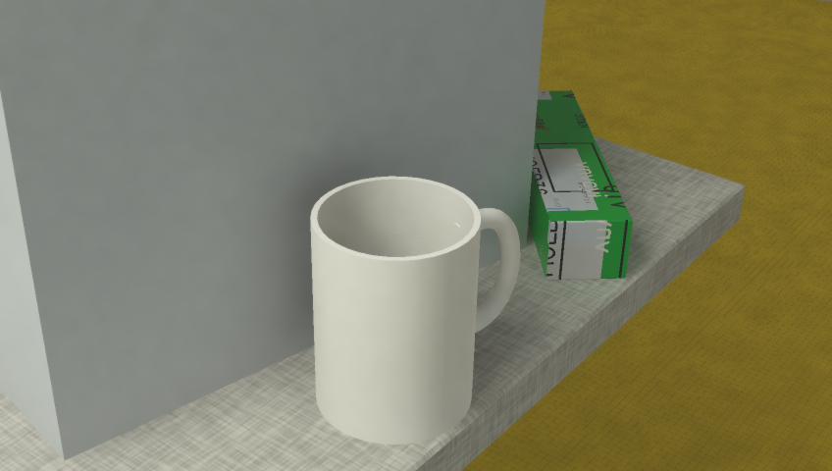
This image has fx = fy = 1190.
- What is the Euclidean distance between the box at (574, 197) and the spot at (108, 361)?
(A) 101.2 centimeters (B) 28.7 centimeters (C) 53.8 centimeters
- (B)
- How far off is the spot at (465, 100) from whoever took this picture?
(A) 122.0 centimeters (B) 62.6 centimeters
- (B)
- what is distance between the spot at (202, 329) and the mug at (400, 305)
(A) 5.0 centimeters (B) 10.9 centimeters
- (B)
